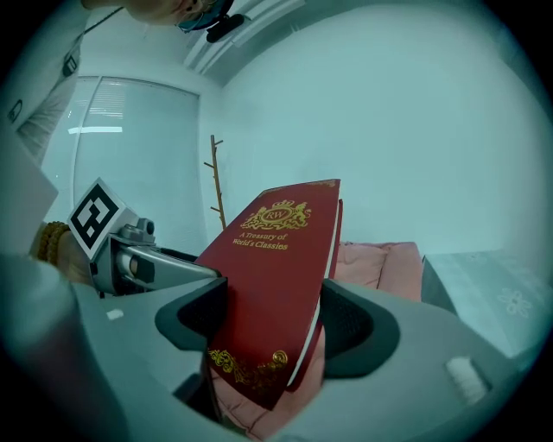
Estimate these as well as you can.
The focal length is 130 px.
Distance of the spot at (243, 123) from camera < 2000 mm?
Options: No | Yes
Yes
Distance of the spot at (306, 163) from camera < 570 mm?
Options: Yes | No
No
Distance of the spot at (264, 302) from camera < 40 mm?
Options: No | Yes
No
